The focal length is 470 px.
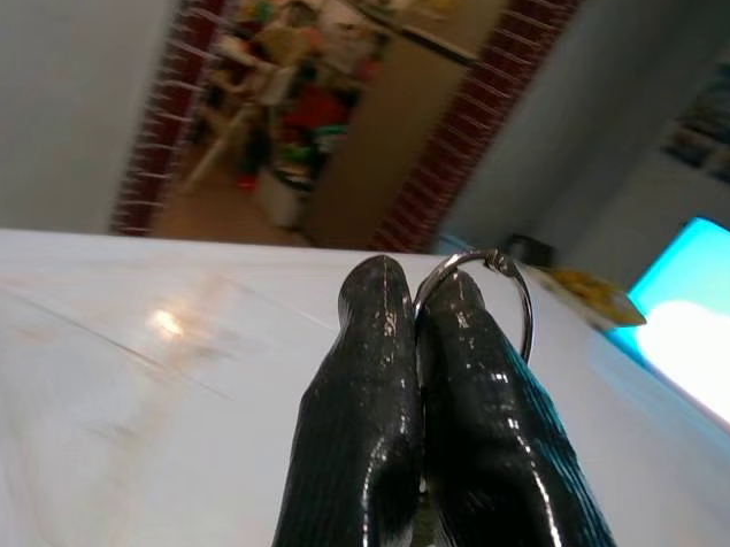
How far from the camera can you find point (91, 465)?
0.18 metres

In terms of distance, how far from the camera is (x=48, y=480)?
17.0 cm

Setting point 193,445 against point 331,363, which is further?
point 193,445

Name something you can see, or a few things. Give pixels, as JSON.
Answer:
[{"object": "ring", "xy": [492, 298]}]

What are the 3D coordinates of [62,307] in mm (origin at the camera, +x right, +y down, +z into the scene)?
(-156, 18, 240)

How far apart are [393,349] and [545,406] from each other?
2.2cm

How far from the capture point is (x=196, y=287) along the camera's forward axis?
31.0 cm

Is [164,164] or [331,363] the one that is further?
[164,164]

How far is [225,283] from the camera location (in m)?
0.33

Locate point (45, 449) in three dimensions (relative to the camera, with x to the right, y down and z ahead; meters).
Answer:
(-0.121, 0.067, 0.178)

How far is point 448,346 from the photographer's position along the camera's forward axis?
0.07 metres

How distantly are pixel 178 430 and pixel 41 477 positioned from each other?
2.12 inches

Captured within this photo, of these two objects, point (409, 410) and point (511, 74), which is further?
point (511, 74)

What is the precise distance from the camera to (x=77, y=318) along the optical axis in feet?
0.78

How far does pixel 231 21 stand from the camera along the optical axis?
686mm

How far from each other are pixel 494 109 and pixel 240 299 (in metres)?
1.09

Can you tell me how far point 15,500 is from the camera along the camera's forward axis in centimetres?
16.0

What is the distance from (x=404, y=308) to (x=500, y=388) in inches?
0.87
